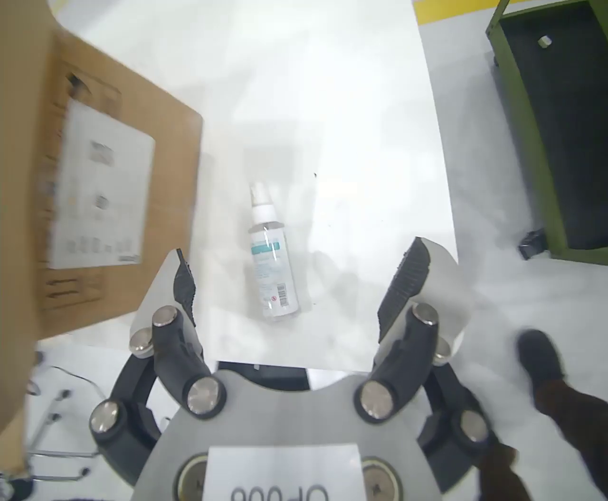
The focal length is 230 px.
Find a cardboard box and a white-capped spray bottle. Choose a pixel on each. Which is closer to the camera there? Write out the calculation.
Cardboard box: at (70, 70), depth ≈ 15.1 cm
White-capped spray bottle: at (269, 247), depth ≈ 23.6 cm
Comparison: 15.1 < 23.6
Answer: cardboard box
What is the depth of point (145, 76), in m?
0.318
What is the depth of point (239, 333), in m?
0.274
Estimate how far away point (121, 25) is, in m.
0.336
